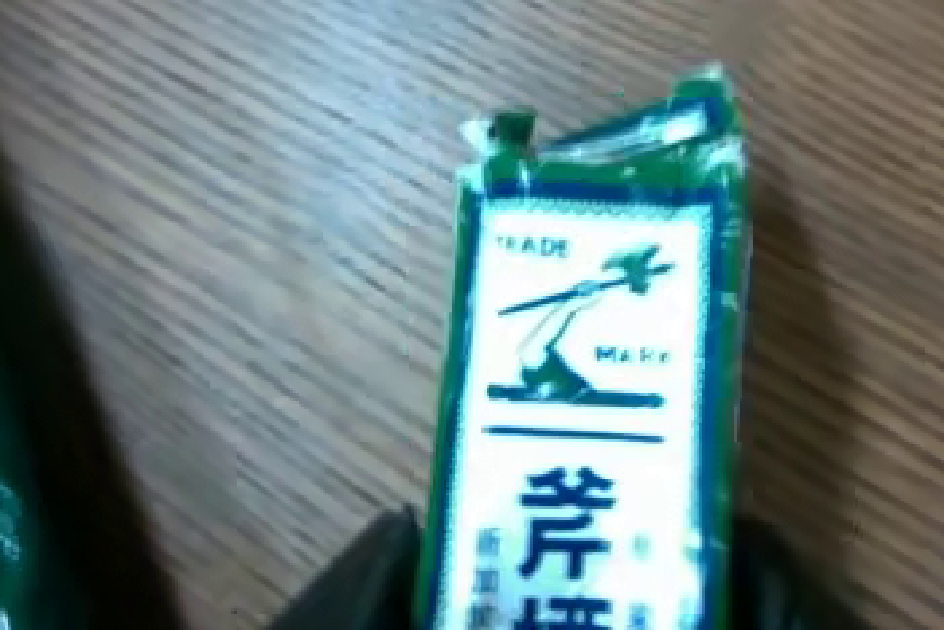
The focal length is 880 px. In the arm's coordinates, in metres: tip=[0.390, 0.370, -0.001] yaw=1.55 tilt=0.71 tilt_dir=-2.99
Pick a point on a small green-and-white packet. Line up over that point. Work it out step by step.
Small green-and-white packet: at (587, 437)
Spot straight below the gripper: (571, 554)
Error right in the image ≈ 0.005 m
Error up in the image ≈ 0.012 m
Image right, in the arm's axes = (cos(yaw), sin(yaw)) = (cos(1.55), sin(1.55)) = (0.021, 1.000)
Image up, in the arm's axes = (-sin(yaw), cos(yaw)) = (-1.000, 0.021)
Move = error right · image right + error up · image up = 0.005 · (0.021, 1.000) + 0.012 · (-1.000, 0.021) = (-0.012, 0.005) m
Target = tip + move = (0.390, 0.370) + (-0.012, 0.005) = (0.378, 0.375) m
Length of the move = √((-0.012)² + 0.005²) = 0.013 m
Lined up already (within 0.02 m)? 0.013 < 0.02, so yes
